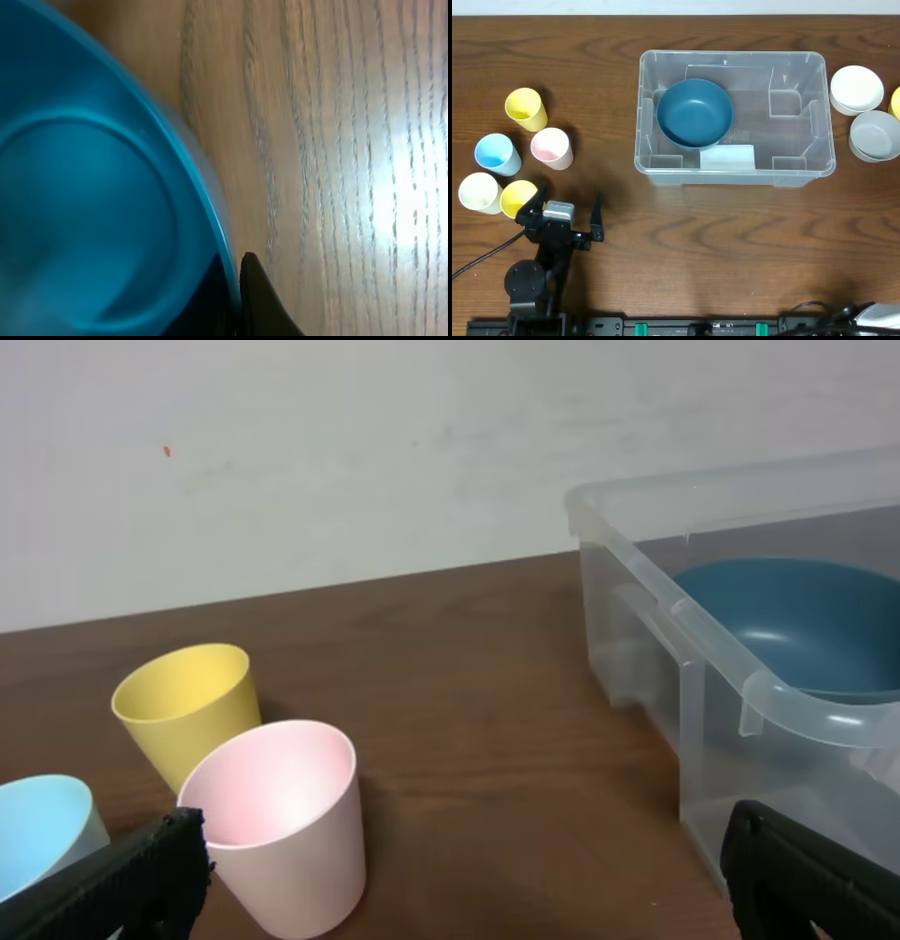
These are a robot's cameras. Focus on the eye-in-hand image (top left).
How far does the blue bowl at x=59, y=178 sit from the point at x=27, y=53? around 51 mm
Quick check: how far is the point at x=117, y=58 from the point at x=230, y=69? around 45 mm
What's the range from the camera to the blue bowl at x=59, y=178? around 132 mm
How far from the camera would you say the point at x=117, y=58 is? around 121 mm
The point at x=27, y=53 — depth? around 118 mm
